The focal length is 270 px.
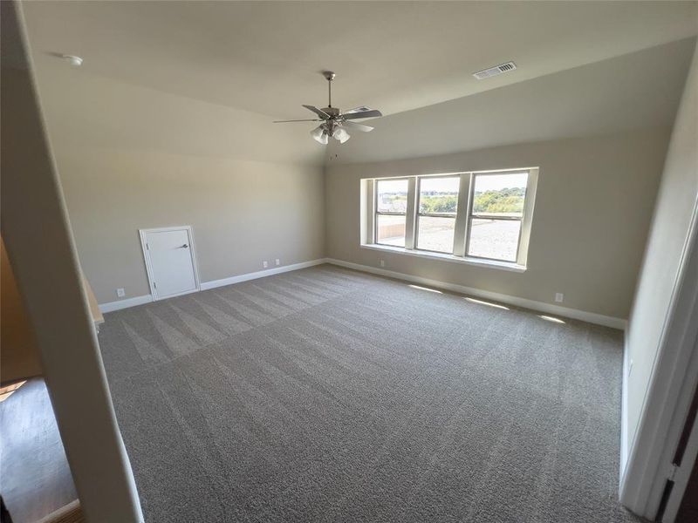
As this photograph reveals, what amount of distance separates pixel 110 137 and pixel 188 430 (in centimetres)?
398

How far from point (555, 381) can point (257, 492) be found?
2646mm

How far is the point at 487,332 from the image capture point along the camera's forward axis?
344 centimetres

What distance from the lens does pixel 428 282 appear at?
5355 millimetres

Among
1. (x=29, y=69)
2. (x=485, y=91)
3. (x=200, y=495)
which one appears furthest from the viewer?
(x=485, y=91)

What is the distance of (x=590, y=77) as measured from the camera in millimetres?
2717

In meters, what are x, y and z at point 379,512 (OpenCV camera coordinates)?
(0.17, 1.38, 1.50)

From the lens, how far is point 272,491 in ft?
5.31

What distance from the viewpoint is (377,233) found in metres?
6.37

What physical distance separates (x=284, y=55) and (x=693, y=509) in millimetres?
4002

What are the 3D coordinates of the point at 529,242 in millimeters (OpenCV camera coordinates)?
(2714, -283, 4113)

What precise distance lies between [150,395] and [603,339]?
488cm

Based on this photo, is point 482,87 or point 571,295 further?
point 571,295

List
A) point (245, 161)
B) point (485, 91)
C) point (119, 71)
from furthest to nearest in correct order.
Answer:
point (245, 161)
point (485, 91)
point (119, 71)

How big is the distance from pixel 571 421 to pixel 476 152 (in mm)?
3768

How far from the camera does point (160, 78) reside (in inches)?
113

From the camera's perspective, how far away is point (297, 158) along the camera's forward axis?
19.2 feet

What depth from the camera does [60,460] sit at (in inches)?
56.9

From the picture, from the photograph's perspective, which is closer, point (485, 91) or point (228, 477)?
point (228, 477)

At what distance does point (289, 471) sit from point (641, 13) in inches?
152

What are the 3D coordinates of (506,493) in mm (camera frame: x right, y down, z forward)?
(920, 1358, 1595)

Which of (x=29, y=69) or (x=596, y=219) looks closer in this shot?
(x=29, y=69)

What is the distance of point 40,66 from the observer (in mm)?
2557
